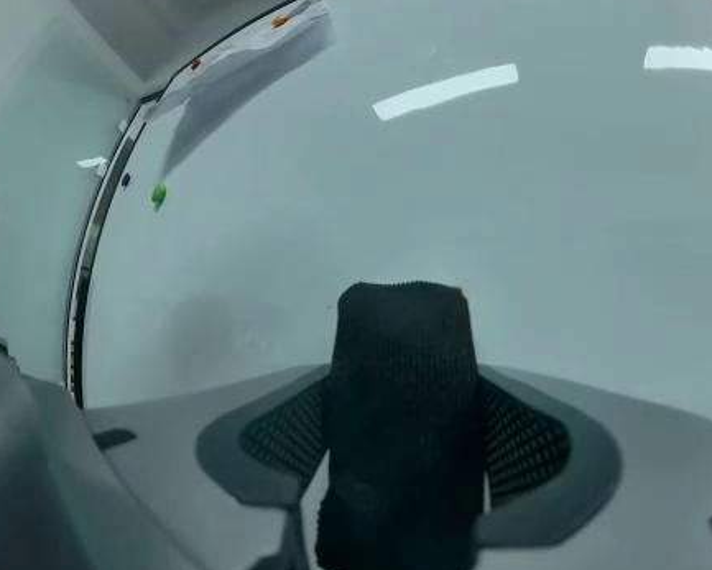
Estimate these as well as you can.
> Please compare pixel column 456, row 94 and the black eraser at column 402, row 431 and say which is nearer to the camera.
The black eraser at column 402, row 431
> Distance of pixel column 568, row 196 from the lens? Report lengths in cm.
9.0 cm
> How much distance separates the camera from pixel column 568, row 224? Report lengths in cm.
9.0 cm
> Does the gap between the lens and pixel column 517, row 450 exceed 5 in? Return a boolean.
False
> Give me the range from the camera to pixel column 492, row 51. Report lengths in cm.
11.5 cm
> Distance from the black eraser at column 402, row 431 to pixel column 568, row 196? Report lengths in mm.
130 mm
